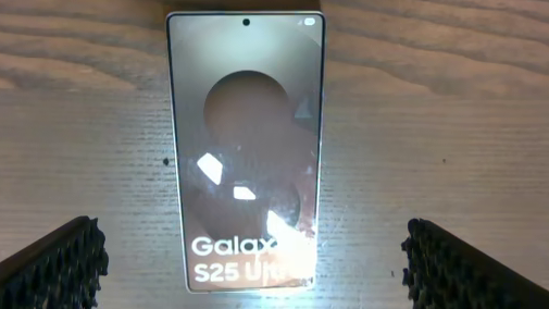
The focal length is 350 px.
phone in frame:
Y
